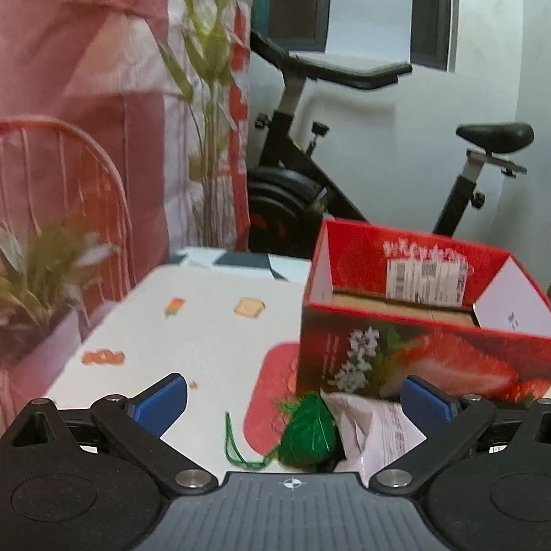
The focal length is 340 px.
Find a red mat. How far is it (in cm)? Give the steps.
Location: (270, 391)
Edge pixels: (253, 389), (288, 401)
Size in pixels = √((288 − 253)² + (401 − 389)²) = 37 px
Actual size ≈ 4.3 cm
Distance from the camera = focal length × actual size / size in pixels = 340 × 4.3 / 37 = 39.5 cm
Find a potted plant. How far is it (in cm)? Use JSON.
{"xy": [30, 281], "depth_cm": 29.6}
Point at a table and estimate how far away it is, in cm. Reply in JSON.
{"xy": [208, 335], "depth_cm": 45.6}
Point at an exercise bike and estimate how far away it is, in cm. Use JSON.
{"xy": [302, 163], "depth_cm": 98.1}
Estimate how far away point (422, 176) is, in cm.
117.4
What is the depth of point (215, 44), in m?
0.560
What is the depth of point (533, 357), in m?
0.292
